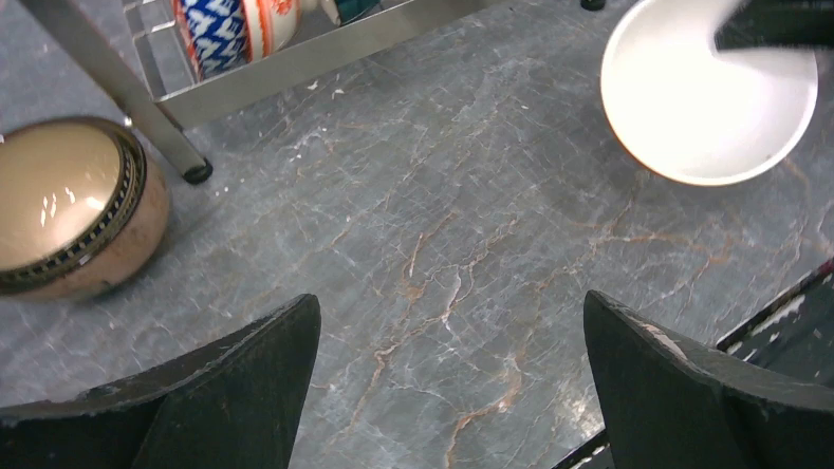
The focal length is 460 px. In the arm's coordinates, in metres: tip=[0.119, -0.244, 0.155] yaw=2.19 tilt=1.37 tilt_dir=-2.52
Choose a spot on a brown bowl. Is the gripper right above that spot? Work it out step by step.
Brown bowl: pixel (82, 183)
Where the gripper would land: (459, 391)
Offset right in the picture ≈ -0.233 m
Offset up in the picture ≈ 0.118 m
Picture right, in the arm's axes = (cos(yaw), sin(yaw)) = (cos(2.19), sin(2.19)) = (-0.580, 0.814)
Picture up, in the arm's axes = (-sin(yaw), cos(yaw)) = (-0.814, -0.580)
Move = offset right × picture right + offset up × picture up = -0.233 × (-0.580, 0.814) + 0.118 × (-0.814, -0.580) = (0.039, -0.258) m
Goal = tip + move = (0.119, -0.244) + (0.039, -0.258) = (0.158, -0.502) m
Length of the move = √(0.039² + (-0.258)²) = 0.261 m
Lined up (within 0.02 m)? 0.261 ≥ 0.02, so no
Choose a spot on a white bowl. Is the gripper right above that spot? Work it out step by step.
White bowl: pixel (707, 109)
Where the gripper would land: (459, 391)
Offset right in the picture ≈ 0.162 m
Offset up in the picture ≈ 0.158 m
Picture right, in the arm's axes = (cos(yaw), sin(yaw)) = (cos(2.19), sin(2.19)) = (-0.580, 0.814)
Picture up, in the arm's axes = (-sin(yaw), cos(yaw)) = (-0.814, -0.580)
Move = offset right × picture right + offset up × picture up = 0.162 × (-0.580, 0.814) + 0.158 × (-0.814, -0.580) = (-0.223, 0.040) m
Goal = tip + move = (0.119, -0.244) + (-0.223, 0.040) = (-0.104, -0.204) m
Length of the move = √((-0.223)² + 0.040²) = 0.227 m
Lined up (within 0.02 m)? 0.227 ≥ 0.02, so no
